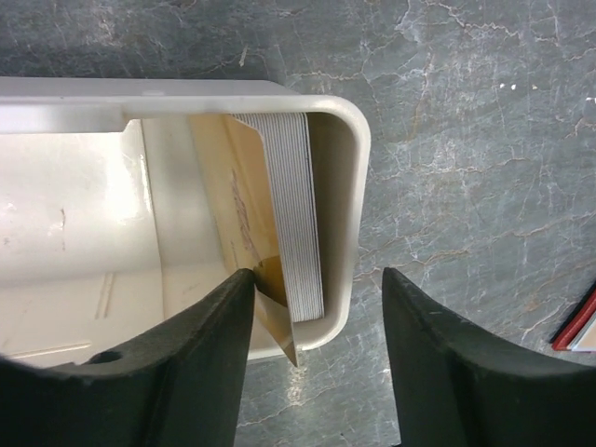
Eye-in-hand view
closest to cam between the spot at (396, 198) and the spot at (194, 173)? -> The spot at (194, 173) is nearer.
depth check: the spot at (224, 204) vs the spot at (314, 373), which is farther -> The spot at (314, 373) is more distant.
The spot at (109, 57) is less than 25 cm from camera, true? (yes/no) -> yes
How far is the spot at (109, 57) located from the spot at (314, 373)? -> 20.9 cm or so.
